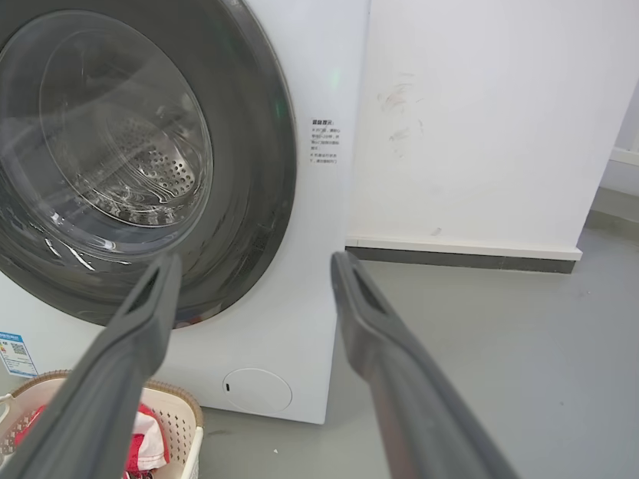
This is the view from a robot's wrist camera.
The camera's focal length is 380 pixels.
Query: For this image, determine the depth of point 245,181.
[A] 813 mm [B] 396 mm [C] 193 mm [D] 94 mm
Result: [B] 396 mm
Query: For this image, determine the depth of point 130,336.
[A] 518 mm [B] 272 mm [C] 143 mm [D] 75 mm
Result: [D] 75 mm
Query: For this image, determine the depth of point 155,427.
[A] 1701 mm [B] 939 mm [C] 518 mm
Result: [C] 518 mm
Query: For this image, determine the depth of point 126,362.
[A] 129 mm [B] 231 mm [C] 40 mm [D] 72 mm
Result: [D] 72 mm
